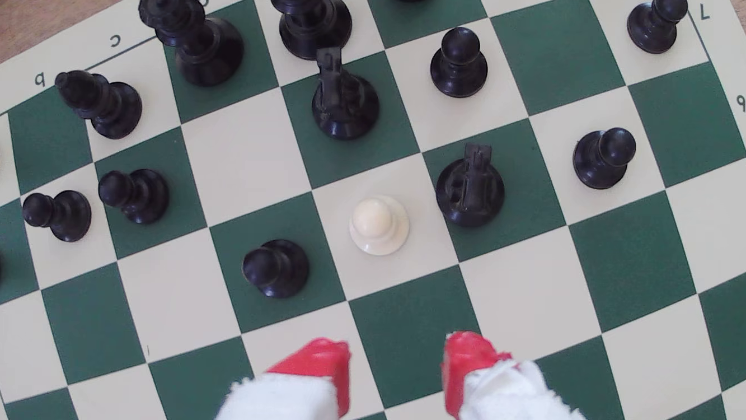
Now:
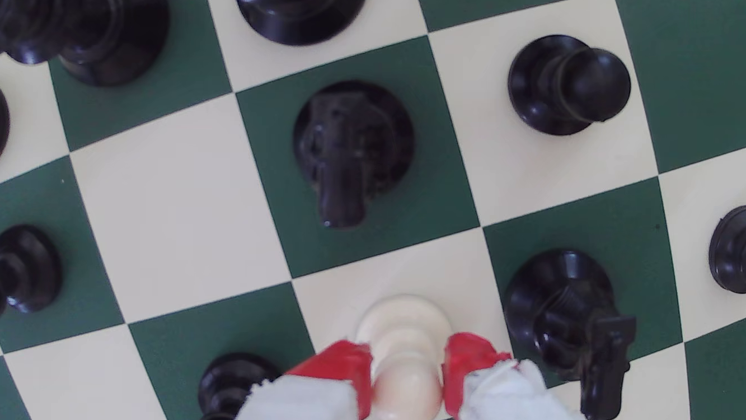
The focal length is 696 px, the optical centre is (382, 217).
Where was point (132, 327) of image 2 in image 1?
[212, 229]
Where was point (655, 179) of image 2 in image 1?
[526, 119]
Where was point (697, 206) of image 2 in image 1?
[556, 134]
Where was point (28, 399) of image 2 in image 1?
[130, 292]
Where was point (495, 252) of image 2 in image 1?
[430, 167]
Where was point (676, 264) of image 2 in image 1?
[550, 172]
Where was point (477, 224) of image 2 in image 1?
[418, 151]
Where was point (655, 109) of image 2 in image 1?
[522, 78]
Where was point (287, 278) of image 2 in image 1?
[309, 189]
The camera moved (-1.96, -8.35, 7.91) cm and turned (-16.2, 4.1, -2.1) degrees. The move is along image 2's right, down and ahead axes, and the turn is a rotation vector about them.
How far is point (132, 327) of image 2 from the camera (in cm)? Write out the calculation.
Same point in image 1: (212, 229)
Lens distortion: too large to triangulate
Depth ≈ 13.4 cm
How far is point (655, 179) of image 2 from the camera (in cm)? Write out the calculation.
Same point in image 1: (526, 119)
Lens distortion: too large to triangulate
Depth ≈ 12.7 cm
